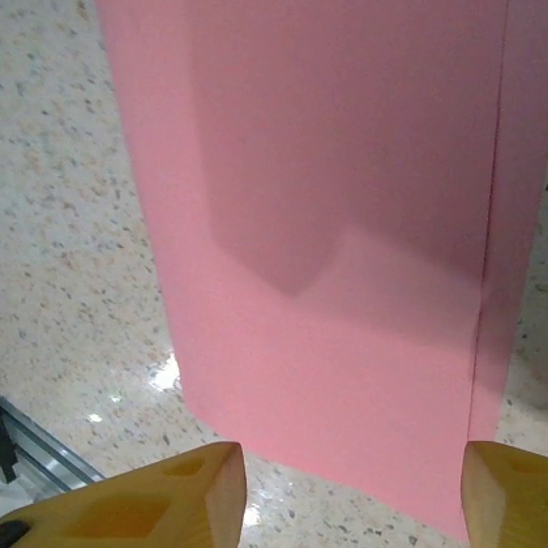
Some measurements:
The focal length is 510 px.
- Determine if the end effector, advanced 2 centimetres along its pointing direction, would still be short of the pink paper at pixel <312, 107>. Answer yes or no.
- Yes
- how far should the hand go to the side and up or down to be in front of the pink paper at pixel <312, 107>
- Left by 0.8 centimetres, up by 5.8 centimetres
